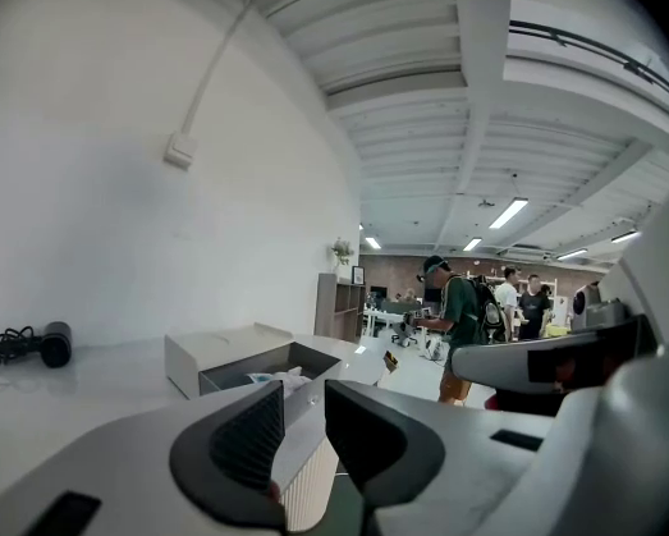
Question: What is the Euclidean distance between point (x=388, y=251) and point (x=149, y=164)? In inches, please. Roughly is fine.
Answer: 210 inches.

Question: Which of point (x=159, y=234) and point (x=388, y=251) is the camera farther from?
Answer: Point (x=388, y=251).

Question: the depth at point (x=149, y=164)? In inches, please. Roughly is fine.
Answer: 14 inches.

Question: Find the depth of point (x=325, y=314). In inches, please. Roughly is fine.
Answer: 52 inches.

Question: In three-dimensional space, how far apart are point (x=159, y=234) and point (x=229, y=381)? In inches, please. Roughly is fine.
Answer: 18 inches.

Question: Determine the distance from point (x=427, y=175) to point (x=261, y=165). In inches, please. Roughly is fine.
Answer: 109 inches.

